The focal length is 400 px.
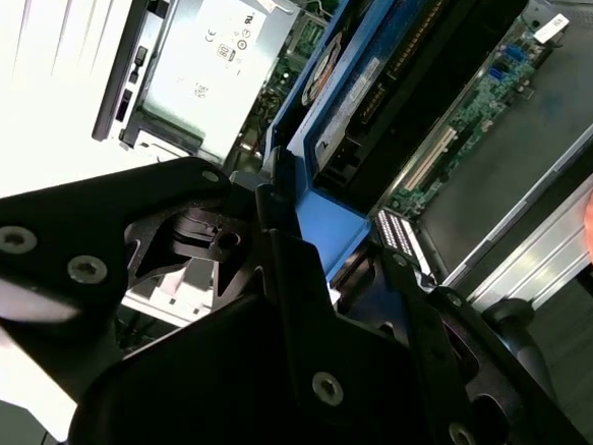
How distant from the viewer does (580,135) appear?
12.83 inches

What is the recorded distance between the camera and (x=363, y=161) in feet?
0.442

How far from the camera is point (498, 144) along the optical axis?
0.436m

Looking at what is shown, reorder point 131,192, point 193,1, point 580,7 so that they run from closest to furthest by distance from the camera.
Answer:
point 131,192 → point 193,1 → point 580,7

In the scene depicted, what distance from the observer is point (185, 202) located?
0.098 m

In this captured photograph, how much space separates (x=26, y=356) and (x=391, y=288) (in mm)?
85

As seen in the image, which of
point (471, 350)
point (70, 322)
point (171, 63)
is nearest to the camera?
point (70, 322)

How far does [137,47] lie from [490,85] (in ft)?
1.184

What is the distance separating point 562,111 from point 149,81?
14.12 inches

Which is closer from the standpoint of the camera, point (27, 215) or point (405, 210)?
point (27, 215)

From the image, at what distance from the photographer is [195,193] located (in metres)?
0.100

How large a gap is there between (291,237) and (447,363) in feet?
0.146

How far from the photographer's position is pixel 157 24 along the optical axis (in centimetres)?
27.0

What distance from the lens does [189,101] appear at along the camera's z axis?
0.306 m

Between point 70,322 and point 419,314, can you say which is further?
point 419,314

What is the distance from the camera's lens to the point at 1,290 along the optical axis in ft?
0.203

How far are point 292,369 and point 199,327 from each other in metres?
0.019

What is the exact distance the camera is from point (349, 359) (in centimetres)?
7.7

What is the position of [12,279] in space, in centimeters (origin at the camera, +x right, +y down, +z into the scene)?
(-4.4, 0.9, 6.1)

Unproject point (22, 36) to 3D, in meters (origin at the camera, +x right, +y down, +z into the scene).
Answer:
(-0.300, -0.204, 0.426)

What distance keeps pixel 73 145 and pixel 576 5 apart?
54.5 cm

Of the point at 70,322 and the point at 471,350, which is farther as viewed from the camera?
the point at 471,350

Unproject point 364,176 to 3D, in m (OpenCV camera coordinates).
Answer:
(0.023, -0.015, 0.136)
